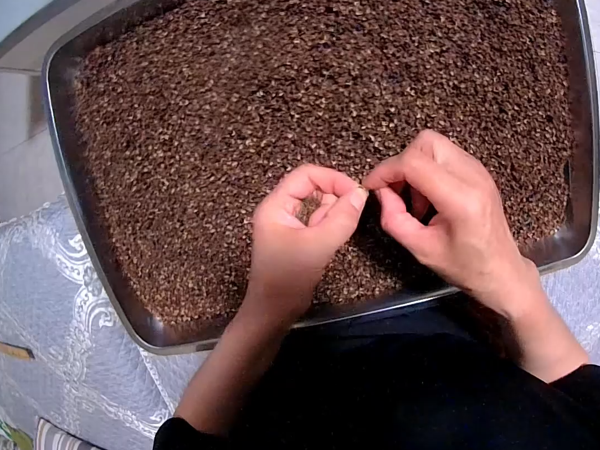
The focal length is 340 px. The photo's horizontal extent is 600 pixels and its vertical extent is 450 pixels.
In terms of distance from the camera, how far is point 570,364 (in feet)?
0.79

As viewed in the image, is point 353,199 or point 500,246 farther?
point 353,199

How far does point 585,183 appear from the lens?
0.937ft

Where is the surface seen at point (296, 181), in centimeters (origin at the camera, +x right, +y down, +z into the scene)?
(-0.3, -3.2, 25.8)

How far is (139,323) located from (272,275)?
249mm

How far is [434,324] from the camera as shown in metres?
0.32

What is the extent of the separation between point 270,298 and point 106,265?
27.1cm

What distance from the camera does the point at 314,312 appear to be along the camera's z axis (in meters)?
0.37

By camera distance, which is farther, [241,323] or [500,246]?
[241,323]

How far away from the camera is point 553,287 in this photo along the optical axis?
42.9 cm

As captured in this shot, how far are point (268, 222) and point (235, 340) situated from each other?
0.10 metres

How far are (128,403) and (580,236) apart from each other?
79.0cm

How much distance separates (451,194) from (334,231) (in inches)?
3.21

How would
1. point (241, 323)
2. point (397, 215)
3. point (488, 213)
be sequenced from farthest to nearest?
1. point (241, 323)
2. point (397, 215)
3. point (488, 213)

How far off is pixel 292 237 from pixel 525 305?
0.18 m

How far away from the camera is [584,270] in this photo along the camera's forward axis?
40.7 cm

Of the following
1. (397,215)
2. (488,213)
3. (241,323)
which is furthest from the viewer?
(241,323)

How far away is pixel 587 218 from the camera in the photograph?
0.958 feet

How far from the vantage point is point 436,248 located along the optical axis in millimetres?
219

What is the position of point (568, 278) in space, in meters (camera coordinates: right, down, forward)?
(0.426, 0.086, 0.418)

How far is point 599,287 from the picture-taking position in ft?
1.33

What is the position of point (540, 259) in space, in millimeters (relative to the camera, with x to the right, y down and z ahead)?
(297, 43, 347)
